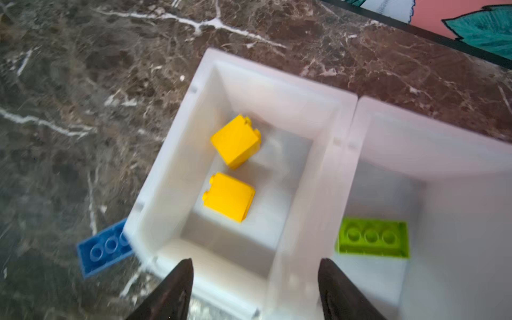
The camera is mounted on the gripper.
To tow the blue brick at (105, 248) farther from the yellow lego at (228, 197), which way should the robot drag it, right or left?
Left.
If someone pokes the right side of the blue brick at (105, 248) from the camera's perspective, does it slide closer or farther with respect to the yellow lego at (228, 197)?
Farther.
